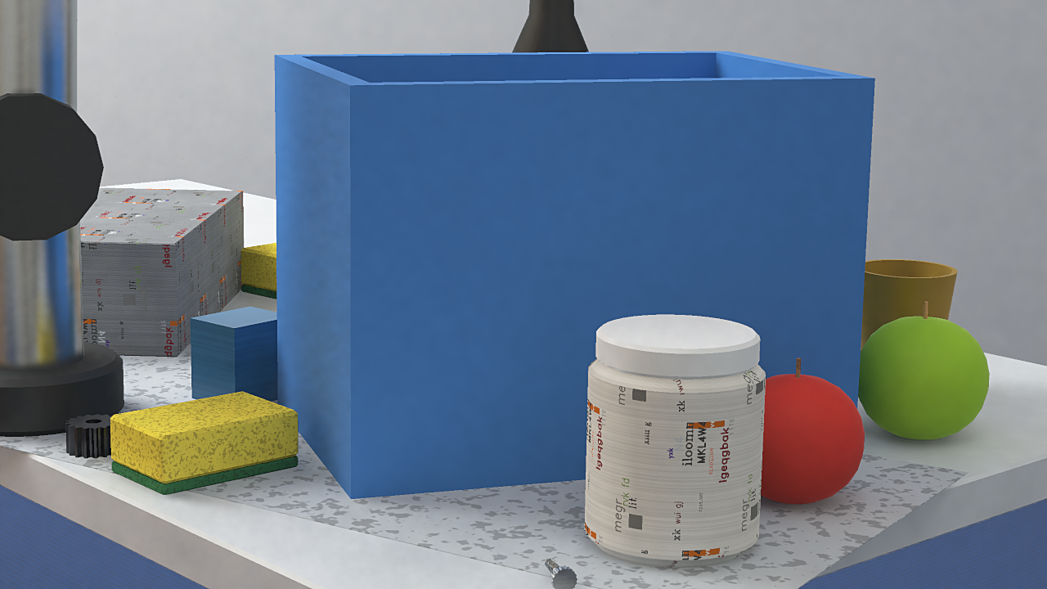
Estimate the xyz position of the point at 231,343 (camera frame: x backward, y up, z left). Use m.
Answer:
(-1.174, -0.030, 0.181)

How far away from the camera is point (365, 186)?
3.206 ft

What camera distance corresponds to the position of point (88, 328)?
131.4cm

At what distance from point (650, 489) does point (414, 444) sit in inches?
6.50

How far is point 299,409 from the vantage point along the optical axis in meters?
1.128

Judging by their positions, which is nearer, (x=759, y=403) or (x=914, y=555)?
(x=759, y=403)

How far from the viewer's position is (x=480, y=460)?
102.8 centimetres

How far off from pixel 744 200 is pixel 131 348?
48.6 cm

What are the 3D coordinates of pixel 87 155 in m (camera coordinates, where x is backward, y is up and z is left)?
(-1.100, 0.081, 0.254)

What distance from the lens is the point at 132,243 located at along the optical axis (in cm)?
130.1

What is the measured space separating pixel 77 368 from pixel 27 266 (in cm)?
6.9

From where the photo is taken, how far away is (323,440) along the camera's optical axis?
1068 millimetres

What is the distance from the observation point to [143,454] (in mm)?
1019

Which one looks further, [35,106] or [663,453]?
[35,106]

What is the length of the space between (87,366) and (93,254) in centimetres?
18.2

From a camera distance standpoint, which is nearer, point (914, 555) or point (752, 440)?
point (752, 440)

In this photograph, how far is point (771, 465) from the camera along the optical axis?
3.228 ft
